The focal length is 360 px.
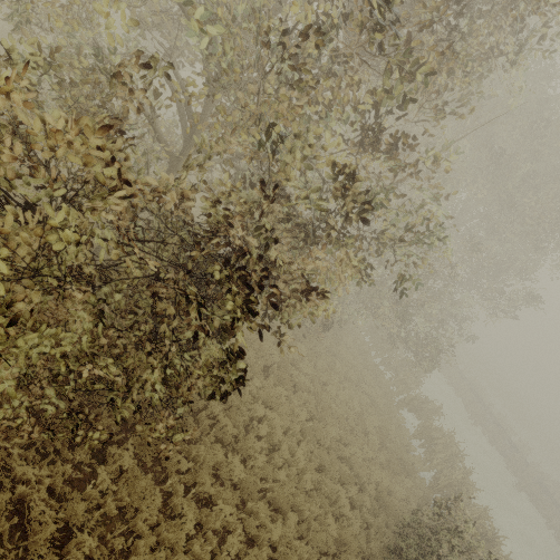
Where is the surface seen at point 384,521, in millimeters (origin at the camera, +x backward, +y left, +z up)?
(-11491, -3463, -8090)

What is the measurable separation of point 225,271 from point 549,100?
1751cm

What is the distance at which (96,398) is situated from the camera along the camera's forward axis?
23.4 feet

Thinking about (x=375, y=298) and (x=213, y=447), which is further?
(x=375, y=298)

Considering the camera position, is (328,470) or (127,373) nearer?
(127,373)

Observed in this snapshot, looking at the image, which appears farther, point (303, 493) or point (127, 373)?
point (303, 493)

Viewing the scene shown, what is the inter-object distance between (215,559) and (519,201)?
63.2 feet

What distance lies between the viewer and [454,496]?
10455mm

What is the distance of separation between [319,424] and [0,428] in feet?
32.4

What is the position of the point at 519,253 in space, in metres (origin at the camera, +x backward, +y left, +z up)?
(-20.94, -13.28, 1.34)

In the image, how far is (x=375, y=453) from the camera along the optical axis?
1439 centimetres

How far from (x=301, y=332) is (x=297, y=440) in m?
5.29

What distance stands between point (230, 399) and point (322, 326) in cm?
691

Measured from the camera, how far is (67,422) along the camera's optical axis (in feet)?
18.9

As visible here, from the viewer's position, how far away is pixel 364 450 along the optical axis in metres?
13.2

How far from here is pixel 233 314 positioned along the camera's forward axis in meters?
3.70

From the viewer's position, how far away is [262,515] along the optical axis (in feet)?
25.9

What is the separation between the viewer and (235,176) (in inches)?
390

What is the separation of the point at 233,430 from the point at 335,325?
11.4 m

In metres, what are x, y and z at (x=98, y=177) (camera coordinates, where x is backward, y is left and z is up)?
(-2.81, 1.44, 0.79)

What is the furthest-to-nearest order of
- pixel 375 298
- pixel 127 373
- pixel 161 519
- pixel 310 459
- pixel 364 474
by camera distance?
pixel 375 298 → pixel 364 474 → pixel 310 459 → pixel 161 519 → pixel 127 373

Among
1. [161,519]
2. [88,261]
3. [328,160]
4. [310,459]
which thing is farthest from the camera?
[310,459]
